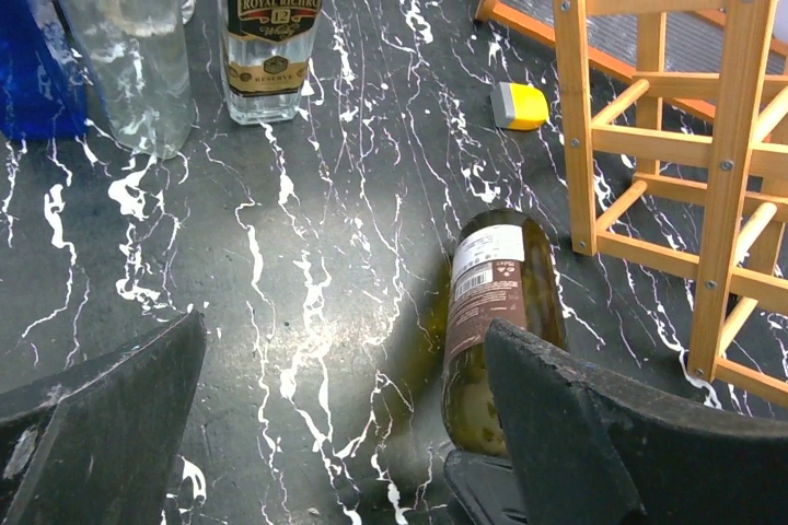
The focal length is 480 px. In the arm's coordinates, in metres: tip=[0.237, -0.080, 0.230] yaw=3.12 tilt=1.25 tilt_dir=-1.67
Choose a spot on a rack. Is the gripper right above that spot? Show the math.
Rack: at (738, 153)
Spot straight below the gripper: (274, 392)
Error right in the picture ≈ 0.268 m
Error up in the picture ≈ 0.137 m
Picture right, in the arm's axes = (cos(yaw), sin(yaw)) = (cos(3.12), sin(3.12)) = (-1.000, 0.022)
Picture up, in the arm's axes = (-sin(yaw), cos(yaw)) = (-0.022, -1.000)
Move = error right · picture right + error up · picture up = 0.268 · (-1.000, 0.022) + 0.137 · (-0.022, -1.000) = (-0.271, -0.131) m
Goal = tip + move = (0.237, -0.080) + (-0.271, -0.131) = (-0.034, -0.211) m
Distance to move = √((-0.271)² + (-0.131)²) = 0.301 m
Lined up (within 0.02 m)? 0.301 ≥ 0.02, so no
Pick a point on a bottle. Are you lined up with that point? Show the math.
Bottle: at (268, 26)
Spot straight below the gripper: (274, 392)
Error right in the picture ≈ -0.028 m
Error up in the picture ≈ 0.227 m
Picture right, in the arm's axes = (cos(yaw), sin(yaw)) = (cos(3.12), sin(3.12)) = (-1.000, 0.022)
Picture up, in the arm's axes = (-sin(yaw), cos(yaw)) = (-0.022, -1.000)
Move = error right · picture right + error up · picture up = -0.028 · (-1.000, 0.022) + 0.227 · (-0.022, -1.000) = (0.023, -0.228) m
Goal = tip + move = (0.237, -0.080) + (0.023, -0.228) = (0.260, -0.308) m
Distance to move = √(0.023² + (-0.228)²) = 0.229 m
Lined up (within 0.02 m)? 0.229 ≥ 0.02, so no
